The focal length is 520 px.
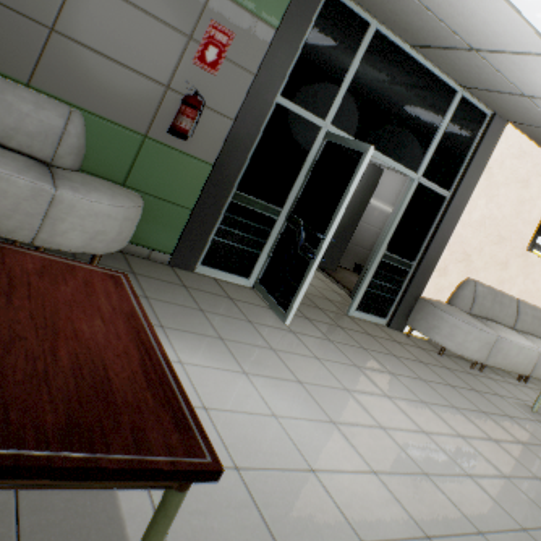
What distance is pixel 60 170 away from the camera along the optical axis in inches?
171

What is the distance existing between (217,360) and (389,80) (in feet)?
12.6

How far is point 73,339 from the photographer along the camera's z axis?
6.99 ft

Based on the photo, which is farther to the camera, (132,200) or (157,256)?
(157,256)

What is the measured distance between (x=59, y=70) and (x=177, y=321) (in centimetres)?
230

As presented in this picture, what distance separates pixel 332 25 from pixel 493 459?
4.43 meters

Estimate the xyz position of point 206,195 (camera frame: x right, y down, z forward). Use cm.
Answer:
(-62, -79, 535)

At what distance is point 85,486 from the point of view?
163cm

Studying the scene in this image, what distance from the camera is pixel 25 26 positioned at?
13.8 ft

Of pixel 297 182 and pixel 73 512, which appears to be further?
pixel 297 182

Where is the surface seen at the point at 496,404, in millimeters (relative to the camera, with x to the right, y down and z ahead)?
(2657, 1536, 5931)

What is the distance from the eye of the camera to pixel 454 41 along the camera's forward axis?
4785mm

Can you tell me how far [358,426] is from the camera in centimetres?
380

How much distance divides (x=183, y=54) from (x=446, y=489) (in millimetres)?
4149

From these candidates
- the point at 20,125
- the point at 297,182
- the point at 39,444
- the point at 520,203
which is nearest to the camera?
the point at 39,444

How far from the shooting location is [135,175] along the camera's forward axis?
5.01m

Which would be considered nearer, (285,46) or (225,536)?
(225,536)

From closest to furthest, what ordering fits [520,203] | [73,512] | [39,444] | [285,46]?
[39,444] < [73,512] < [285,46] < [520,203]

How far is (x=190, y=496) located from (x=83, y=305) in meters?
0.96

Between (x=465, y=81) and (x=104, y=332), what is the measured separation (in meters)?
5.32

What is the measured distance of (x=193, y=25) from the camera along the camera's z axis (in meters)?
4.65

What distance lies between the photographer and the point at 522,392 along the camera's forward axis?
278 inches

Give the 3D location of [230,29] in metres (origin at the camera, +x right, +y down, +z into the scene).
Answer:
(-0.36, -2.30, 4.79)
